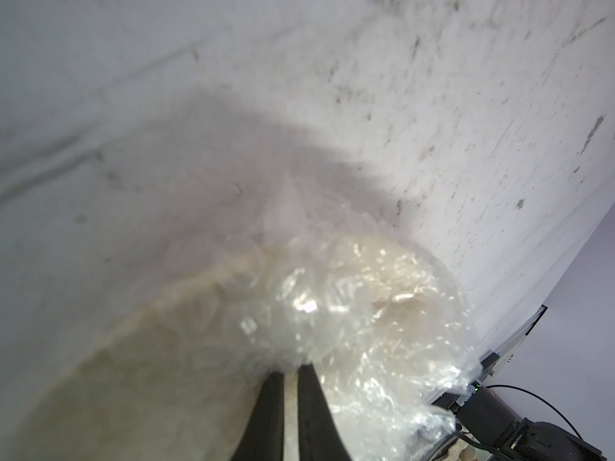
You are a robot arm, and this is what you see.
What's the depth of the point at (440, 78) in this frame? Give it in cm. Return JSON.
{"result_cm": 7.8}
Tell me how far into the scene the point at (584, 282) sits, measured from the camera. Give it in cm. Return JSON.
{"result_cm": 52.9}
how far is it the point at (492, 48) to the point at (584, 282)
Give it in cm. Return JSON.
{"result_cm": 67.0}
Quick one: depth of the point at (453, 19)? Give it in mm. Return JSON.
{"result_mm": 71}
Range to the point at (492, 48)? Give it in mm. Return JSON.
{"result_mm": 85}
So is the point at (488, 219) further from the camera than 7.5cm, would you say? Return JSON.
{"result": true}
